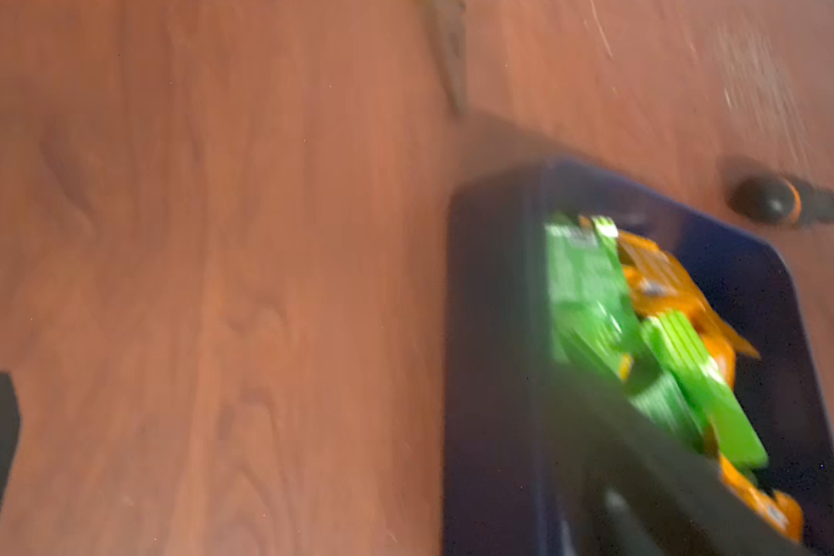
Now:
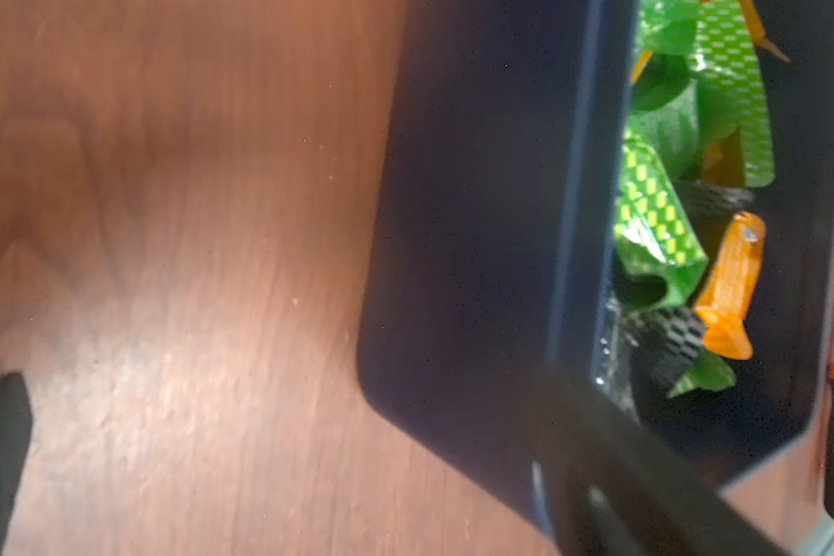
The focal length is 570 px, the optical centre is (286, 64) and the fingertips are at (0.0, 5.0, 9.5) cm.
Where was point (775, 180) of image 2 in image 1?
[770, 463]
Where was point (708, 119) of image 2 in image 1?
[697, 404]
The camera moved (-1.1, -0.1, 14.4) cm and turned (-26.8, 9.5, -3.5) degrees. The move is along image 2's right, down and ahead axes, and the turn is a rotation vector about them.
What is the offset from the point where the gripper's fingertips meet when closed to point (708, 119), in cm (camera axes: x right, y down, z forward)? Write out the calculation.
Match in image 1: (697, 404)
Lens distortion: small
Without the rotation = (697, 404) rotated by (26.8, -9.5, 3.5) degrees = (514, 106)
Disparity in x = 514 - 708 = -194 px
Pixels from centre = 514 - 286 = 228 px
Depth = (focal length * move right - pixels from centre * move ahead) / disparity = (570 * (-1.1) - 228 * 14.4) / (-194) = (-627 - 3283.2) / (-194) = -3910.2 / (-194) = 20.2 cm
Right of the camera: about 15.0 cm
Down from the camera: about 1.8 cm
From the fingertips = (right, down, depth) - fingertips = (15.0, 1.8, 20.2) - (0.0, 5.0, 9.5) = (15.0, -3.2, 10.7) cm
Between the fingers? no
